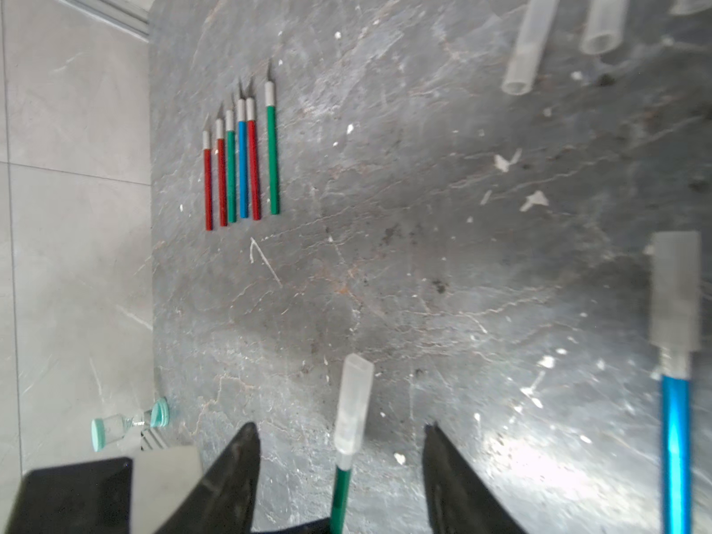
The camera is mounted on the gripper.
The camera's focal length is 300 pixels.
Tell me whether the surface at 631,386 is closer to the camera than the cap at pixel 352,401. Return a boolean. True
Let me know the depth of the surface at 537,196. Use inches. That's 5.8 inches.
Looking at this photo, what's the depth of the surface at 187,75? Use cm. The depth is 40.5 centimetres.
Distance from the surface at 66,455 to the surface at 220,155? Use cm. Approximately 60.6 centimetres.
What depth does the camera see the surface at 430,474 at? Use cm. About 8.6 centimetres from the camera.
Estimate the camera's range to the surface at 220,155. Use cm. About 34.0 centimetres.
